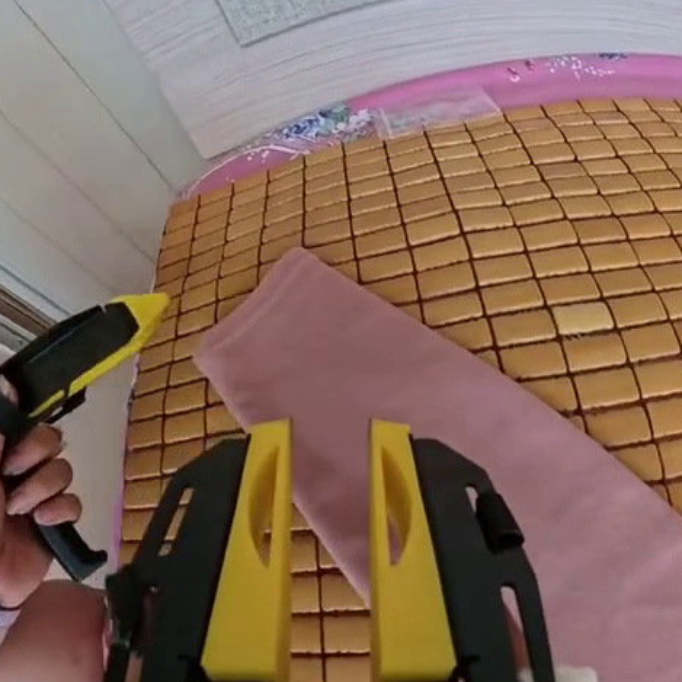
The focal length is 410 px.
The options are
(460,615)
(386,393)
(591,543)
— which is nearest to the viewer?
(460,615)

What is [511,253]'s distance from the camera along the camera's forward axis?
27.6 cm

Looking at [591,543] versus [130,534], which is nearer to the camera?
[591,543]

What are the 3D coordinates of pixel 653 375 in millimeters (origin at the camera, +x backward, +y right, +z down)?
(-201, 184, 12)

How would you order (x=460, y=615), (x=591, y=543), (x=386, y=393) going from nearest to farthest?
(x=460, y=615)
(x=591, y=543)
(x=386, y=393)

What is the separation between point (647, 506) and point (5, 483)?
338 millimetres

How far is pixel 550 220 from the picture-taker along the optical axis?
0.280 metres

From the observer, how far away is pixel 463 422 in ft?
0.707

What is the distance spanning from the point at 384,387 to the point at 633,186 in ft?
0.863

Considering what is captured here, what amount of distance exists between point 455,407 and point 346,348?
8.3cm

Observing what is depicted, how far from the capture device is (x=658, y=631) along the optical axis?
12.8cm

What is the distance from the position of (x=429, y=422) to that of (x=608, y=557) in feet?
0.393

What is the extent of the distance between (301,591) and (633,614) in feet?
0.590

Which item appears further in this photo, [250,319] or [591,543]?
[250,319]

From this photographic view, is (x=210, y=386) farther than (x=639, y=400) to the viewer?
Yes

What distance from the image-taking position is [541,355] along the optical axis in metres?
0.229

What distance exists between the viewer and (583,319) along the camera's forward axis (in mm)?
233

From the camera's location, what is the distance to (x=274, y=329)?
298mm

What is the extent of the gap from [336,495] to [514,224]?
0.229m

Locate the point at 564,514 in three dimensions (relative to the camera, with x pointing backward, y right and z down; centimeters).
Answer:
(-17.4, 11.4, 8.1)

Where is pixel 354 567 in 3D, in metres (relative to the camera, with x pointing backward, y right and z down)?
(-0.193, 0.008, 0.119)

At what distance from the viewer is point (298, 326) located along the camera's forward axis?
0.291m

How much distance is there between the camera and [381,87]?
0.434 meters
